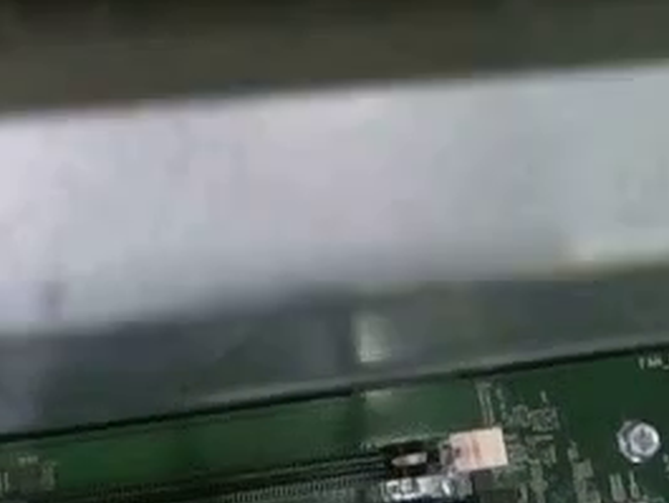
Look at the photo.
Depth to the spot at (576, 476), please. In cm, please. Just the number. 19.8
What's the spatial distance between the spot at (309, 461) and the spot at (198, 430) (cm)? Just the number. 2.1
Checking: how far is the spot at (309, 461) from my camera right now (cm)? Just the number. 18.2
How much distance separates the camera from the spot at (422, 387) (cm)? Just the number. 19.1
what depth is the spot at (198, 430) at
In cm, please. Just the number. 17.8
